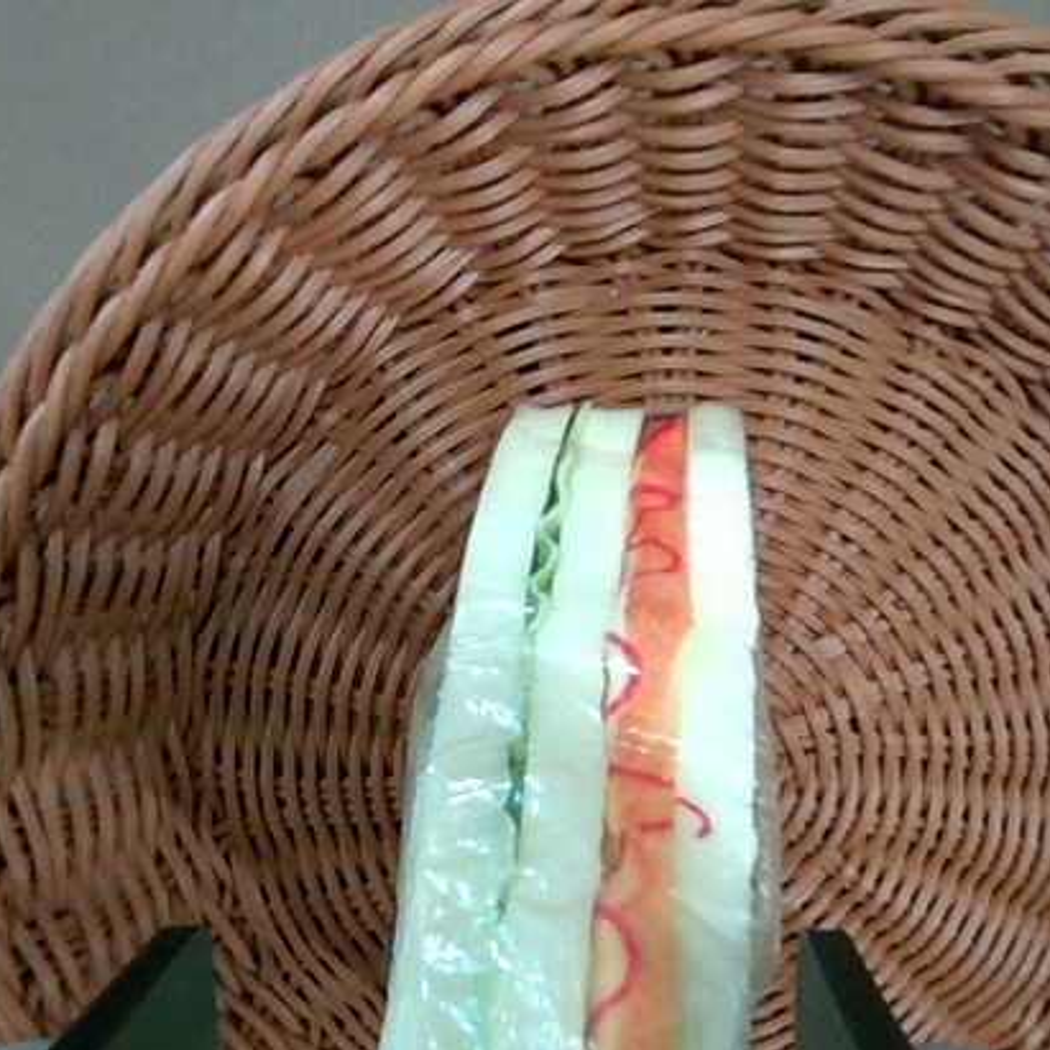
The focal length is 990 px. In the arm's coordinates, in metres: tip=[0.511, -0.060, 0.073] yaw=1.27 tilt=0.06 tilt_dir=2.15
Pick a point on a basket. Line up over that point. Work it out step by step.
Basket: at (989, 384)
Spot straight below the gripper: (513, 943)
Error right in the image ≈ 0.103 m
Error up in the image ≈ 0.097 m
Image right, in the arm's axes = (cos(yaw), sin(yaw)) = (cos(1.27), sin(1.27)) = (0.296, 0.955)
Image up, in the arm's axes = (-sin(yaw), cos(yaw)) = (-0.955, 0.296)
Move = error right · image right + error up · image up = 0.103 · (0.296, 0.955) + 0.097 · (-0.955, 0.296) = (-0.062, 0.127) m
Goal = tip + move = (0.511, -0.060) + (-0.062, 0.127) = (0.449, 0.067) m
Distance to move = √((-0.062)² + 0.127²) = 0.141 m
Lined up before the move (within 0.02 m)? 0.141 ≥ 0.02, so no
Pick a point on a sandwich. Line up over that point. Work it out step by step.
Sandwich: at (581, 844)
Spot straight below the gripper: (513, 943)
Error right in the image ≈ 0.011 m
Error up in the image ≈ 0.023 m
Image right, in the arm's axes = (cos(yaw), sin(yaw)) = (cos(1.27), sin(1.27)) = (0.296, 0.955)
Image up, in the arm's axes = (-sin(yaw), cos(yaw)) = (-0.955, 0.296)
Move = error right · image right + error up · image up = 0.011 · (0.296, 0.955) + 0.023 · (-0.955, 0.296) = (-0.019, 0.017) m
Goal = tip + move = (0.511, -0.060) + (-0.019, 0.017) = (0.492, -0.043) m
Distance to move = √((-0.019)² + 0.017²) = 0.025 m
Lined up before the move (within 0.02 m)? 0.025 ≥ 0.02, so no
